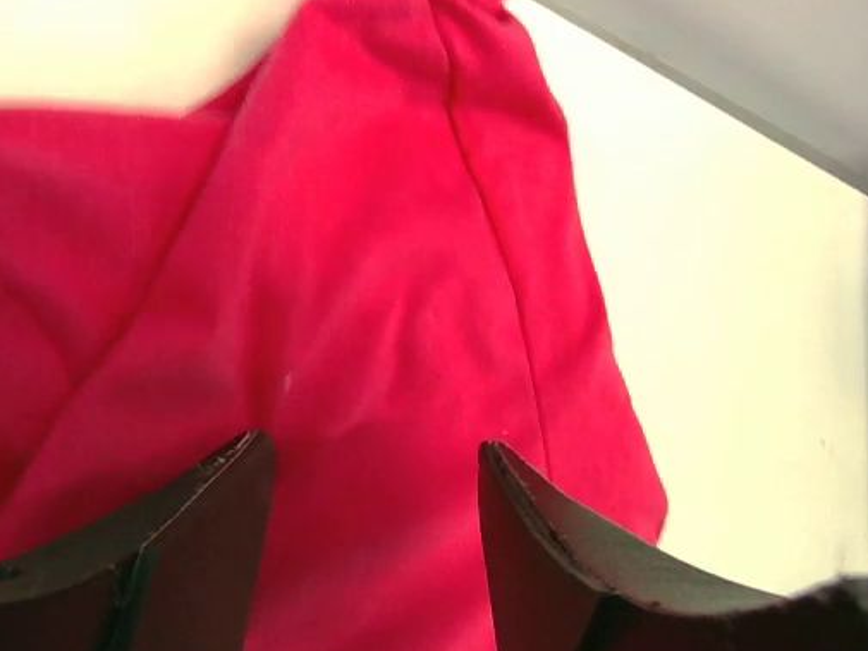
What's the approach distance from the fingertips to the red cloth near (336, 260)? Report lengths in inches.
2 in ahead.

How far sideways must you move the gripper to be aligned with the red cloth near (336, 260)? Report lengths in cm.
Best guess: 1 cm to the left.

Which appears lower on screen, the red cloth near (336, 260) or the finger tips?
The finger tips are lower in the camera image.

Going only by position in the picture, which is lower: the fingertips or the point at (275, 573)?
In the picture, the point at (275, 573) appears lower than the fingertips.

